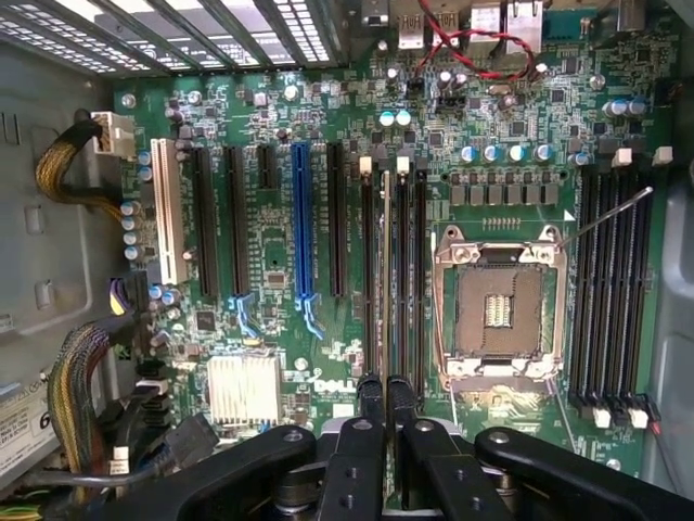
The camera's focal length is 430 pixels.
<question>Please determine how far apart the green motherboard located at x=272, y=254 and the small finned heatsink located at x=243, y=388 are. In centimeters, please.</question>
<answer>Straight line: 8.6 cm.</answer>
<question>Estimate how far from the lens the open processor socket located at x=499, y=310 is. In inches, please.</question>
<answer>The open processor socket located at x=499, y=310 sits about 10.0 in away.</answer>
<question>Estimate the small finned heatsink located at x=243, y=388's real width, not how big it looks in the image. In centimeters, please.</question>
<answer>Somewhere near 4.6 cm.</answer>
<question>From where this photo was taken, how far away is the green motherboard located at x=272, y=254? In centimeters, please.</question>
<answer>I'd say 26.4 cm.</answer>
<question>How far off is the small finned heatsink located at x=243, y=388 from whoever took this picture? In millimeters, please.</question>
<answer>Somewhere near 268 mm.</answer>
